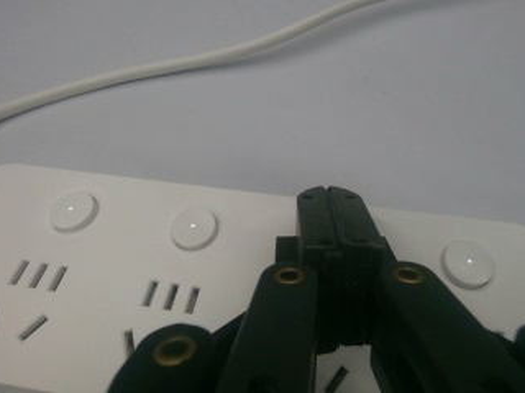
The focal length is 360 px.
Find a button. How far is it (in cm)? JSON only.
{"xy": [194, 226], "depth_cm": 11.6}
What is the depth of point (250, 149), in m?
0.176
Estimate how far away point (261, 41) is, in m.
0.209
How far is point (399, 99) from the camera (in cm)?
19.4
